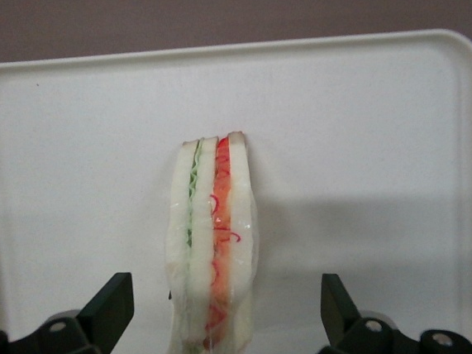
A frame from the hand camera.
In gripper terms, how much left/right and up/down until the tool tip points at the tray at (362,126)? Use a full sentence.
Lining the jaws up with the tray at (362,126) requires a translation of 3.6 inches right and 3.0 inches up.

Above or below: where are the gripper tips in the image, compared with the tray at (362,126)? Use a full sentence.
The gripper tips appear below the tray at (362,126) in the image.

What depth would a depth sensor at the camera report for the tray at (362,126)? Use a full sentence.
The camera depth at the tray at (362,126) is 9.2 inches.

